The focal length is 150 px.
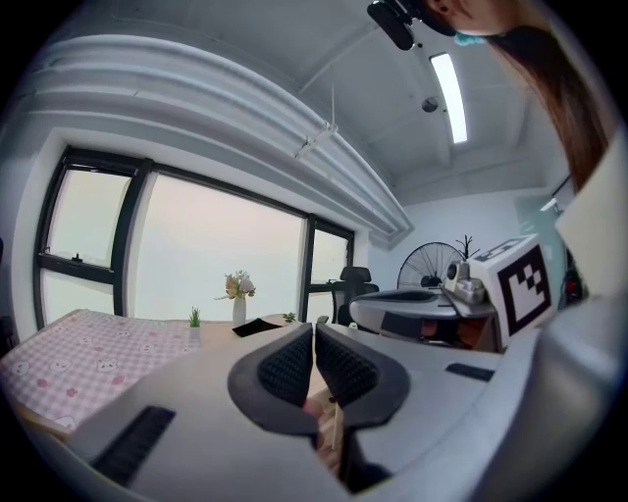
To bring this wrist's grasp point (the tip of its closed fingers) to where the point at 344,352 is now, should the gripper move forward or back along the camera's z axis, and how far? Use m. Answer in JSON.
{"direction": "back", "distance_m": 0.036}

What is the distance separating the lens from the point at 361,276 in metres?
1.63

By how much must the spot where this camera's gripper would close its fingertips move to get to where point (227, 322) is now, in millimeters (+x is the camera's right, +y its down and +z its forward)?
(-552, 390, 684)

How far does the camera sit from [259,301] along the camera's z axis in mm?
1368

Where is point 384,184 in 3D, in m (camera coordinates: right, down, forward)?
(0.739, -0.706, 1.418)

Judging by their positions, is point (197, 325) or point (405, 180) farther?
point (405, 180)

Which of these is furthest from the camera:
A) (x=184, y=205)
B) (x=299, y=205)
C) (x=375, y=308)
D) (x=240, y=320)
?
(x=299, y=205)

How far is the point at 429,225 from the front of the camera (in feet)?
7.70

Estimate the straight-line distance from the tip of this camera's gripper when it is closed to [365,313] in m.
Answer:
0.05

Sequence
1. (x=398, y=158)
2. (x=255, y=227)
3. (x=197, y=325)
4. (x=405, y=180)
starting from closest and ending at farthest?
(x=197, y=325) < (x=255, y=227) < (x=398, y=158) < (x=405, y=180)

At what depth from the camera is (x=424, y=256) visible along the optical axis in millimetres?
1252

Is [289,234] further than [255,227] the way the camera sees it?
Yes

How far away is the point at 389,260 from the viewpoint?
2.85 metres

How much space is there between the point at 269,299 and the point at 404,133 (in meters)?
3.12

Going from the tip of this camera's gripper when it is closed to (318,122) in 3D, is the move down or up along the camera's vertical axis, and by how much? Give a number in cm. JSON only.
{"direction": "up", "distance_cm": 88.0}

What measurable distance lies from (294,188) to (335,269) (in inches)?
49.83

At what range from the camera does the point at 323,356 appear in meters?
0.09

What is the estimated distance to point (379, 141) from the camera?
6.939 ft

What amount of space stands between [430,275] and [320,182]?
1.44 metres

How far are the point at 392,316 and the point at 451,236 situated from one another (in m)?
3.01

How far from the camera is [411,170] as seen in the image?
263.6cm

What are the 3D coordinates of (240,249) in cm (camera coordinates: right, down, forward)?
(-67.6, -1.3, 127.7)

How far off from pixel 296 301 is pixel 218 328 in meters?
1.04

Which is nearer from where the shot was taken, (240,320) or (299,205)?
(240,320)

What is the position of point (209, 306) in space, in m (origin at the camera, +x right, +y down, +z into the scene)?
(-0.888, 0.470, 1.057)

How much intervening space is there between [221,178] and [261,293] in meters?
1.12

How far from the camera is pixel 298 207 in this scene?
1.62 m
